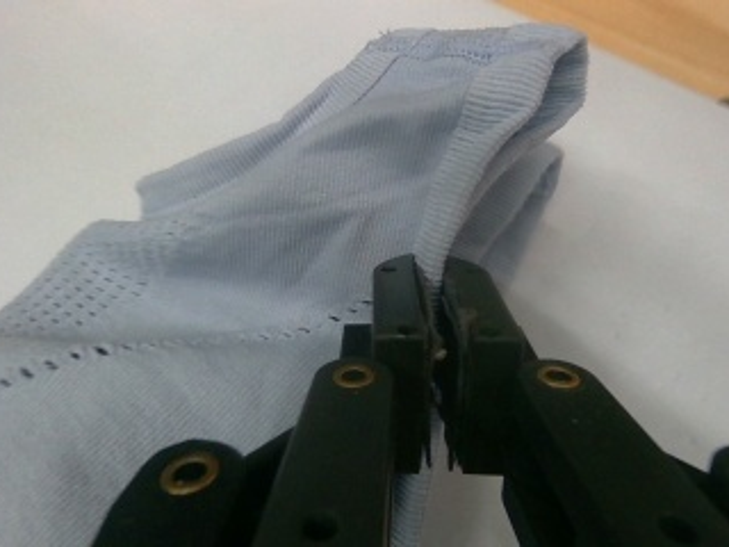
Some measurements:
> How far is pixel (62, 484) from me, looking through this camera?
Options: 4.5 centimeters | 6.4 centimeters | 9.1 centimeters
9.1 centimeters
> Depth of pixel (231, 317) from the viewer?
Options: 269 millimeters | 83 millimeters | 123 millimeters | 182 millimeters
123 millimeters
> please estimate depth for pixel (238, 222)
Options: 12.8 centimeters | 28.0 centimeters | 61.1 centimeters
12.8 centimeters
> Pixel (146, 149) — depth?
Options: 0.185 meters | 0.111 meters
0.185 meters
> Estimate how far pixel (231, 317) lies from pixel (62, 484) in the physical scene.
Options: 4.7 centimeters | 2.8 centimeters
4.7 centimeters
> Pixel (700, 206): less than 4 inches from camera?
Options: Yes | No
No
